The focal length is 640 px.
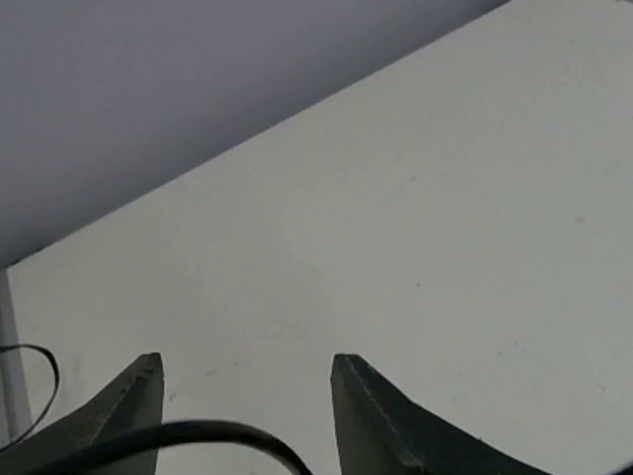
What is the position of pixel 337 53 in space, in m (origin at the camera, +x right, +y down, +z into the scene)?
(0.022, -0.206, 0.727)

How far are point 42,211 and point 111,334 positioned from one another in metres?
0.213

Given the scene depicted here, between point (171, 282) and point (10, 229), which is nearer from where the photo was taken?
point (171, 282)

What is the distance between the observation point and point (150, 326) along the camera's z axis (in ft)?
1.737

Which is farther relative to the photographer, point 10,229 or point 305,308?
point 10,229

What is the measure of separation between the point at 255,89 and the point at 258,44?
1.95 inches

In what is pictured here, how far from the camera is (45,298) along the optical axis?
58.7cm

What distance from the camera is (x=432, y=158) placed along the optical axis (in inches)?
23.27

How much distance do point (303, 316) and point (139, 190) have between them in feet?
1.004

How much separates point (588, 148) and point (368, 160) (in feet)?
0.614

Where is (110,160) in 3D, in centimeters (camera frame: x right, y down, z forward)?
(-22.3, -8.4, 67.2)

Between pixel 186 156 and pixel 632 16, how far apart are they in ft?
1.569

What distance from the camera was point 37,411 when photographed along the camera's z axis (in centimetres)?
49.3

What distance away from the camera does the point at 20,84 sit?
58.6 centimetres

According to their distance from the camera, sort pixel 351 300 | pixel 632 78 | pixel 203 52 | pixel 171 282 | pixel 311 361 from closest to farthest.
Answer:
pixel 311 361
pixel 351 300
pixel 171 282
pixel 632 78
pixel 203 52

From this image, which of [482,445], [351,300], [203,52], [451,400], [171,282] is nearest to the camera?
[482,445]

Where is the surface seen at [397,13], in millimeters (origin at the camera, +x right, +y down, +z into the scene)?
(89, -251, 735)

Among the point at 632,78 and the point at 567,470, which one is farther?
the point at 632,78

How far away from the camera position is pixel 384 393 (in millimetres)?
115

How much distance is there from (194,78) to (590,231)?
408 millimetres

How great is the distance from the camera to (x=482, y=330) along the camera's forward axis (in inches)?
17.87

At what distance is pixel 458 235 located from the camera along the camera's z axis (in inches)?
20.46

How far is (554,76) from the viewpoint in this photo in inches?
24.79
